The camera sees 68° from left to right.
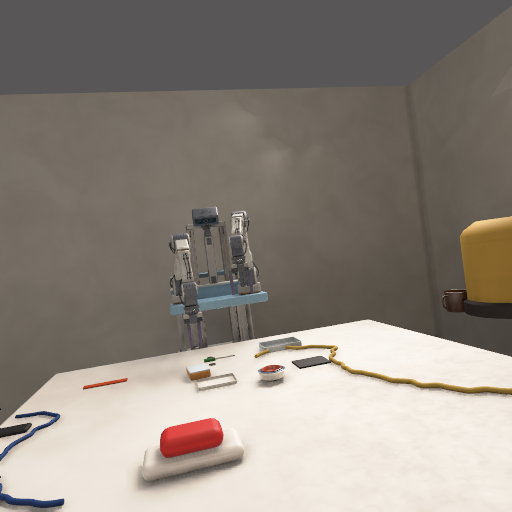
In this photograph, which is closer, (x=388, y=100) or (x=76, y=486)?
(x=76, y=486)

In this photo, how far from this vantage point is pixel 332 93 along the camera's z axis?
379.2 centimetres

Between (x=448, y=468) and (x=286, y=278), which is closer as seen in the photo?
(x=448, y=468)

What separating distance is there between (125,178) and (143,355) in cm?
156.0

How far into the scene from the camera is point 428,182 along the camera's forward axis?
384.8cm

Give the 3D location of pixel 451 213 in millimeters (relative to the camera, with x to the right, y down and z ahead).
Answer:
(1853, -403, 3592)

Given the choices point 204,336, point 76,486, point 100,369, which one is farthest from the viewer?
point 204,336

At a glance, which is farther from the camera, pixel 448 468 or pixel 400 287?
pixel 400 287

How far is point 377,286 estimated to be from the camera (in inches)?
151.02

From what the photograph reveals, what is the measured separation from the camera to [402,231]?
12.854 ft

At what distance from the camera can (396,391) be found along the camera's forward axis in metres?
1.10

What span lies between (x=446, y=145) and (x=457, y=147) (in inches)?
5.60

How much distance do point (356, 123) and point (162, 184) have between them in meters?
2.03

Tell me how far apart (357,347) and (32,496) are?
4.037ft

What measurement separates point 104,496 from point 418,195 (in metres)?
3.95

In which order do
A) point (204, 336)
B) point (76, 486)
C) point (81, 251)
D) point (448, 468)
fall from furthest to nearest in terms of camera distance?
point (81, 251) → point (204, 336) → point (76, 486) → point (448, 468)

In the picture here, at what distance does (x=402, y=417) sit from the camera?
0.94 metres

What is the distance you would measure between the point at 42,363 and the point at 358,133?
359.5 cm

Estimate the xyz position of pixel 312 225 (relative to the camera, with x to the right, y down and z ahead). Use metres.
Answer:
(0.552, -0.298, 3.701)

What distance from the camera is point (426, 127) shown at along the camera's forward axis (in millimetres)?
3780

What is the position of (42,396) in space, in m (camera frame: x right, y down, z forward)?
(-0.834, 0.549, 1.481)

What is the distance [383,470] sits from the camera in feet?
2.39

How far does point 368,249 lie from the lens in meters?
3.83
